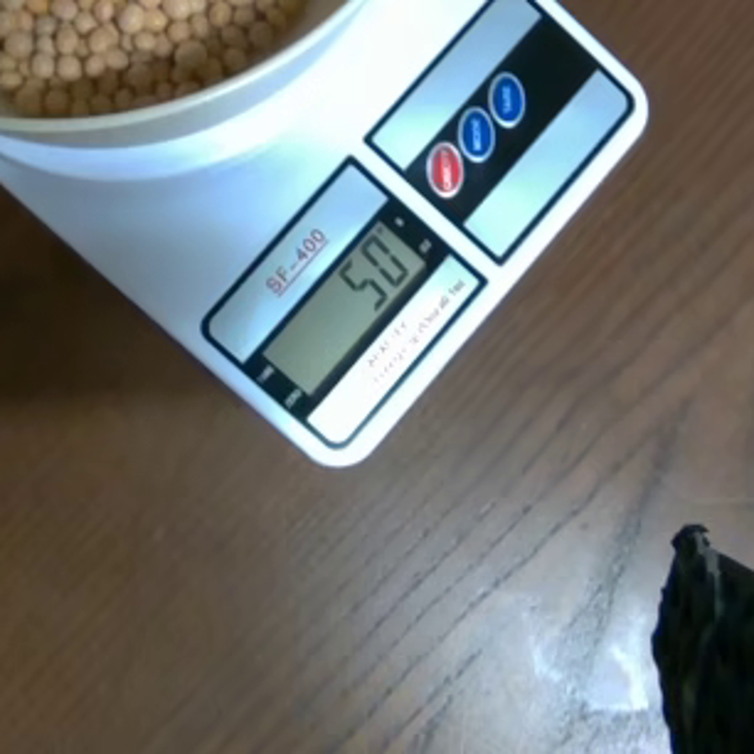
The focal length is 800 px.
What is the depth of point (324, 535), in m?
0.247
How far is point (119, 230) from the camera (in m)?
0.235
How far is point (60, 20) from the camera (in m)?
0.213
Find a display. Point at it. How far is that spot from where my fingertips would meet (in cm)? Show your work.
Where the fingertips would meet: at (286, 594), depth ≈ 9.5 cm
Display: at (380, 269), depth ≈ 23.8 cm
Forward = object depth - fingertip depth = 23.8 - 9.5 = 14.3 cm
Right of the fingertips ≈ 2.6 cm
Down from the fingertips ≈ -4.6 cm
Straight-line distance = sqrt(forward^2 + right^2 + down^2) = sqrt(14.3^2 + 2.6^2 + (-4.6)^2) = 15.2 cm
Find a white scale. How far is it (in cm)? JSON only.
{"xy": [321, 259], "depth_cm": 23.7}
